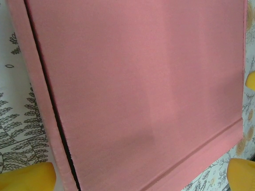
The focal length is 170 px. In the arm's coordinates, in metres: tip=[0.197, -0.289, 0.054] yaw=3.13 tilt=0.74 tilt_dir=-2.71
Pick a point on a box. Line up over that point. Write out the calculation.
Box: pixel (139, 88)
Going straight down, the gripper lands at: (130, 162)
Gap right in the picture ≈ 0.009 m
Gap up in the picture ≈ 0.043 m
Picture right, in the arm's axes = (cos(yaw), sin(yaw)) = (cos(3.13), sin(3.13)) = (-1.000, 0.012)
Picture up, in the arm's axes = (-sin(yaw), cos(yaw)) = (-0.012, -1.000)
Move = gap right · picture right + gap up · picture up = 0.009 · (-1.000, 0.012) + 0.043 · (-0.012, -1.000) = (-0.010, -0.043) m
Goal = tip + move = (0.197, -0.289) + (-0.010, -0.043) = (0.187, -0.332) m
Length of the move = √((-0.010)² + (-0.043)²) = 0.044 m
Lined up already (within 0.02 m)? 0.044 ≥ 0.02, so no
